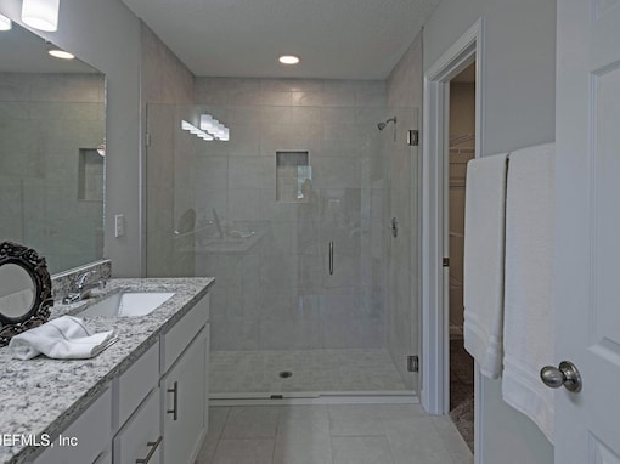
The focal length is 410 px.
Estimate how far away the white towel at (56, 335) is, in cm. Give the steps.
Endpoints: (10, 340), (116, 339)
Physical span: about 30.3 cm
Span in the image = sqrt((116 - 10)^2 + (340 - 339)^2) = 106 px
Depth = focal length * physical span / span in the image = 410 * 30.3 / 106 = 117.2 cm
